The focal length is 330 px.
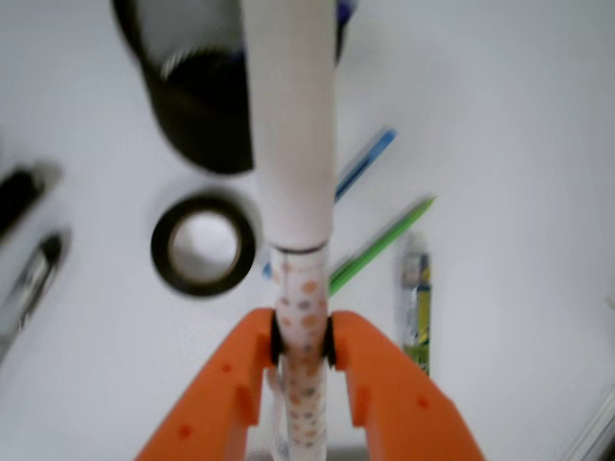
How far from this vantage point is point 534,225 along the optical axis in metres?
0.323

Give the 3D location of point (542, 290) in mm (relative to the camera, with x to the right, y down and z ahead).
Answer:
(221, 53, 323)

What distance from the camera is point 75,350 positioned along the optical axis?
19.8 centimetres

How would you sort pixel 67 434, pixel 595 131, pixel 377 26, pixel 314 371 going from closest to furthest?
pixel 314 371, pixel 67 434, pixel 377 26, pixel 595 131

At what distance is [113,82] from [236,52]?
0.081 m

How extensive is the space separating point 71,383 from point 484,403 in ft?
1.045

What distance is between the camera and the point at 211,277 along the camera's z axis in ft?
0.725

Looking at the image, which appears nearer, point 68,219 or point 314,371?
point 314,371

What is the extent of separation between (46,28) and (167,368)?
226mm

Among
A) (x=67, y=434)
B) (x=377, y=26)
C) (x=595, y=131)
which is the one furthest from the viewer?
(x=595, y=131)

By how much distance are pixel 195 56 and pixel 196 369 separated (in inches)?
8.20

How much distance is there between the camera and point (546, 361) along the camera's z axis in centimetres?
32.0

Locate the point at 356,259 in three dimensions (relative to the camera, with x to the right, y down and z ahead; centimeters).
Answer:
(3.1, 1.9, 25.9)

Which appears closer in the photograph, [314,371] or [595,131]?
[314,371]

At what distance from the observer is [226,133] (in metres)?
0.147

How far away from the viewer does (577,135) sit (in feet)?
1.127

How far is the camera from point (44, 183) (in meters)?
0.197

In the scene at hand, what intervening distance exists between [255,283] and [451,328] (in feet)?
0.577

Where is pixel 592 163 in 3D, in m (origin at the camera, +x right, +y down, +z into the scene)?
(0.295, -0.078, 0.352)

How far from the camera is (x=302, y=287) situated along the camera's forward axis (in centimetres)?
8.4

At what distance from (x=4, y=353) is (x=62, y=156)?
121 millimetres

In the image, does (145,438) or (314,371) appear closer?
(314,371)

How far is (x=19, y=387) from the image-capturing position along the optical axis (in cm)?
18.8
